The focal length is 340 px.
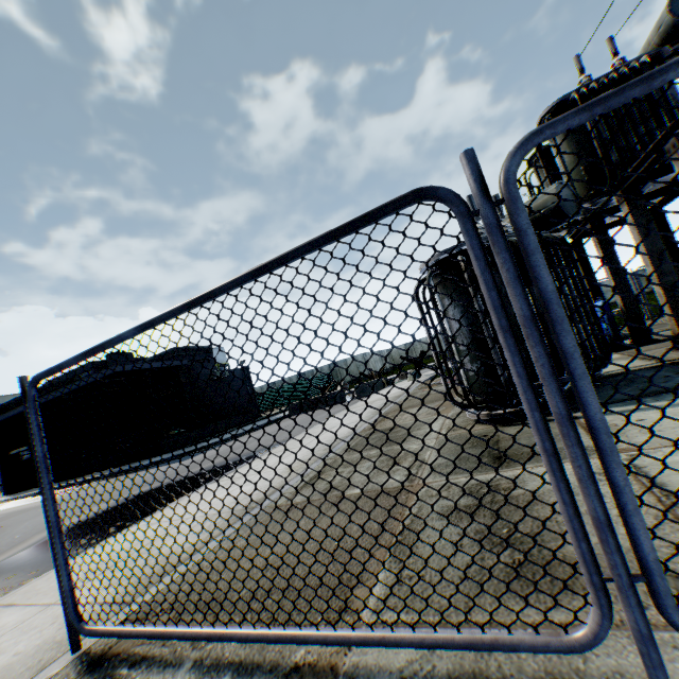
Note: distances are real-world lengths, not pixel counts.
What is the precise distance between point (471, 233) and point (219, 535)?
450cm

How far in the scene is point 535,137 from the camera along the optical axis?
1360 millimetres

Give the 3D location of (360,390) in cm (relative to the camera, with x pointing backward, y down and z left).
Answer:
(-2109, 320, -129)

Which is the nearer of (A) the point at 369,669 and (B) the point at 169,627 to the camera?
(A) the point at 369,669

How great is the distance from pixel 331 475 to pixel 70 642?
3.36 metres

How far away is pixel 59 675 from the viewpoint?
2.41 metres

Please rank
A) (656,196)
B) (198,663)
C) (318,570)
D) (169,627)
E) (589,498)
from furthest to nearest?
(656,196) → (318,570) → (169,627) → (198,663) → (589,498)

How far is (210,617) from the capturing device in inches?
101

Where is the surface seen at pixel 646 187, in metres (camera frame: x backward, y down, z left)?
(-8.57, -3.84, -7.75)

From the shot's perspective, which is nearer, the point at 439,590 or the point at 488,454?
the point at 439,590

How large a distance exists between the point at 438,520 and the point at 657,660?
181cm

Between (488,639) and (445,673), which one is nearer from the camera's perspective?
(488,639)

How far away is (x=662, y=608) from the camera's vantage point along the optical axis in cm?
123

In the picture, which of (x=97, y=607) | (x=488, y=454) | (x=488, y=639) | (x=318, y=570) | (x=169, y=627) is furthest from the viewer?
(x=488, y=454)

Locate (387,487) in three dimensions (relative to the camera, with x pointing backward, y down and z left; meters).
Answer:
(-4.12, 1.80, -0.59)

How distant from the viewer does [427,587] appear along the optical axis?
218 centimetres

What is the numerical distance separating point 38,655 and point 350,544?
2.65m

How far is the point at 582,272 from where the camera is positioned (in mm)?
10945

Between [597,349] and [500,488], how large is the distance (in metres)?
3.78

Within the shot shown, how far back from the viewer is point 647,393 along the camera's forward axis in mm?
4734

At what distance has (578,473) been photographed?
4.35ft

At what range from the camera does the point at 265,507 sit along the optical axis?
4758mm

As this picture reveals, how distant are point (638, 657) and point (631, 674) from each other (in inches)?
3.7
